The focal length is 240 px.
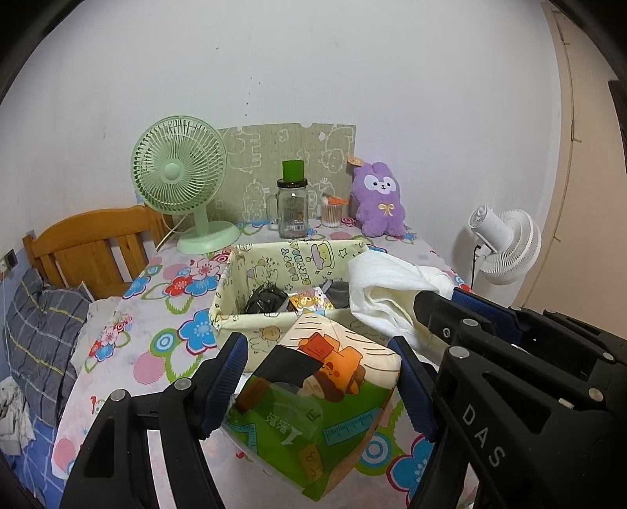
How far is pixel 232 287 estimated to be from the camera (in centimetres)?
29.5

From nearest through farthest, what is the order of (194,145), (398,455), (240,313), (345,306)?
(398,455) < (240,313) < (345,306) < (194,145)

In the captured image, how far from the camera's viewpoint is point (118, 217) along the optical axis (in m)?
0.571

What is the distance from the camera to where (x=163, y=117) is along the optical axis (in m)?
0.477

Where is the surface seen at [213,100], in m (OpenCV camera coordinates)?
(-0.280, -0.472, 0.488)

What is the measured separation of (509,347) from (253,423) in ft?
0.322

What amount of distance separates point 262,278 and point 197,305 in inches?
5.10

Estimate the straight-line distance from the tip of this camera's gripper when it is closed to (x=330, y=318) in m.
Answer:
0.099

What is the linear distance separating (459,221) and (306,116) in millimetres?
663

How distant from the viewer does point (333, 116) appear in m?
0.565

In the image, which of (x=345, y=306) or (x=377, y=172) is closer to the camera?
(x=345, y=306)

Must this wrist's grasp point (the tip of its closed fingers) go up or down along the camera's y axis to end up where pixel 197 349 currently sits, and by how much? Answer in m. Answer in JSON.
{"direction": "down", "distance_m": 0.073}

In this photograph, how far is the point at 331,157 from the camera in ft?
2.072

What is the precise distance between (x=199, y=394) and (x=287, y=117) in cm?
67.4

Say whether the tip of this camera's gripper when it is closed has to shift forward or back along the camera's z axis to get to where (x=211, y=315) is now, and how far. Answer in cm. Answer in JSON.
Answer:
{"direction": "forward", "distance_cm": 8.7}

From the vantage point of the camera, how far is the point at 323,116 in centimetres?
56.2

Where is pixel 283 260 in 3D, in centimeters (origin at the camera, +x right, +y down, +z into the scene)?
(-4.9, -1.9, 35.6)

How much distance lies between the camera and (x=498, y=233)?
617mm

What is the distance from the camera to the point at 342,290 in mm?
342

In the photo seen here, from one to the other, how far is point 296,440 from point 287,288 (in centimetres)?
31.0

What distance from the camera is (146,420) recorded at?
0.057 metres

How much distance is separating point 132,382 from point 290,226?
46.7cm

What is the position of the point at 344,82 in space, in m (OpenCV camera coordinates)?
(0.078, -0.529, 0.508)

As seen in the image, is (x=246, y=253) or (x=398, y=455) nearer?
(x=398, y=455)

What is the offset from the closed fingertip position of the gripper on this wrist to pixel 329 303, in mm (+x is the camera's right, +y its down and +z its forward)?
(19, 6, 192)

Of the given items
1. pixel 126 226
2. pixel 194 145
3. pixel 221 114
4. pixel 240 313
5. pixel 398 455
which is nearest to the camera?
pixel 398 455

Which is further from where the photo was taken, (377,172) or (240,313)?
(377,172)
